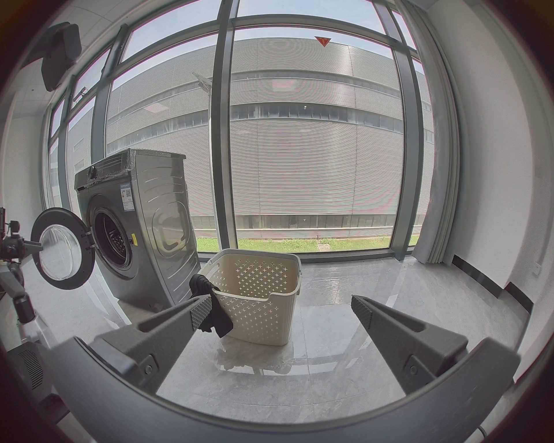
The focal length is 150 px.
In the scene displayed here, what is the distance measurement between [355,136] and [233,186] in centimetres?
96.0

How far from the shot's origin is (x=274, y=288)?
2.355 ft

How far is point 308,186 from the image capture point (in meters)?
1.042

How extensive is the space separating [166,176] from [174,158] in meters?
0.125

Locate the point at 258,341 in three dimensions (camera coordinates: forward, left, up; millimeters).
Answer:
(545, 84, -526)

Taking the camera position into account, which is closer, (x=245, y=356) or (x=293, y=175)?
(x=245, y=356)

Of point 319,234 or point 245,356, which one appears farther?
point 319,234

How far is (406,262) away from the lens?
106.5 centimetres

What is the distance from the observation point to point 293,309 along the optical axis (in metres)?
0.472

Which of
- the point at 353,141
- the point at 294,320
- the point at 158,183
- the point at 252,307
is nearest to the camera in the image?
the point at 252,307

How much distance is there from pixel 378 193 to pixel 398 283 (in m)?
0.713

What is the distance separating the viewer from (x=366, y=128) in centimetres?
90.2

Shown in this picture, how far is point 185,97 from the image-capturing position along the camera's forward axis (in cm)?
81.8

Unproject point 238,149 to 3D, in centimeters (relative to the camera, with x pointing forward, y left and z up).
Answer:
(94.7, 26.6, 49.1)

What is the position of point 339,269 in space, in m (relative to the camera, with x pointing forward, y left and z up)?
(1.093, -0.482, -0.374)

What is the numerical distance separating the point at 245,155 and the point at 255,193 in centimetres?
27.1

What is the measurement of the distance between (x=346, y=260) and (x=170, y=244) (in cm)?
126.9

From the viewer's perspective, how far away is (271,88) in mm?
808

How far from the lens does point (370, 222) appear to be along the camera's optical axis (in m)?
1.152

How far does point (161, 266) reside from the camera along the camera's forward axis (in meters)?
0.569

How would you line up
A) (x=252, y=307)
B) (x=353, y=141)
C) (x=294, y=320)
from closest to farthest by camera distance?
(x=252, y=307)
(x=294, y=320)
(x=353, y=141)

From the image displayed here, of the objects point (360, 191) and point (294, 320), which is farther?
point (360, 191)

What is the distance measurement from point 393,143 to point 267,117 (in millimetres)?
1001
